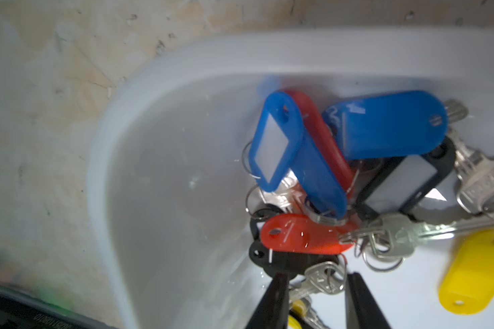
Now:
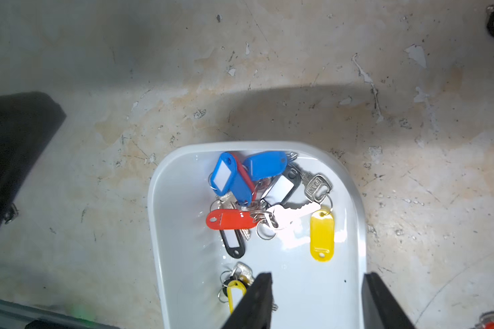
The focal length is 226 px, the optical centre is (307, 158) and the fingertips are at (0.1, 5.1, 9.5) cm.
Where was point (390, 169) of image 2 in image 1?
out of view
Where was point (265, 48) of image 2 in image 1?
out of view
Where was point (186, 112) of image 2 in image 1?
out of view
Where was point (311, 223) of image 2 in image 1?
[460, 252]
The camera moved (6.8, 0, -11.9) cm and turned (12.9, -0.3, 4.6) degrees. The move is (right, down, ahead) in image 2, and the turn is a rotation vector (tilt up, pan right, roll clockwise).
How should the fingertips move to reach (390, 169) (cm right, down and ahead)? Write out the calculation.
Match in image 1: out of view, so can't triangulate
Depth ≈ 19.2 cm
Right of the camera = (x - centre x) × depth / focal length = (390 - 307) × 19.2 / 226 = 7.1 cm
Down from the camera = (y - centre y) × depth / focal length = (169 - 158) × 19.2 / 226 = 0.9 cm
Offset = (right, down, depth) - fingertips = (7.1, 0.9, 19.2) - (0.1, 5.1, 9.5) = (7.0, -4.2, 9.7) cm
Is that point where the fingertips would close? no
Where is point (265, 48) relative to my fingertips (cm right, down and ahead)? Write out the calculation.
Match in image 1: out of view, so can't triangulate
Depth ≈ 20.2 cm
Right of the camera ≈ -3.8 cm
Down from the camera ≈ -9.2 cm
Offset = (right, down, depth) - fingertips = (-3.8, -9.2, 20.2) - (0.1, 5.1, 9.5) = (-3.9, -14.3, 10.7) cm
Is that point where the fingertips would close? no
